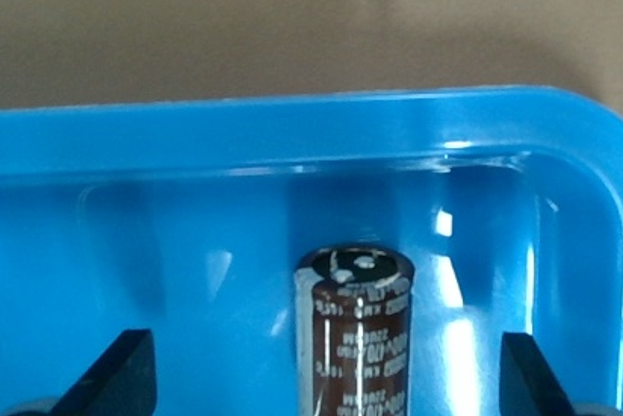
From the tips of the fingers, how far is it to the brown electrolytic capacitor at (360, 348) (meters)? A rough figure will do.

about 0.03m

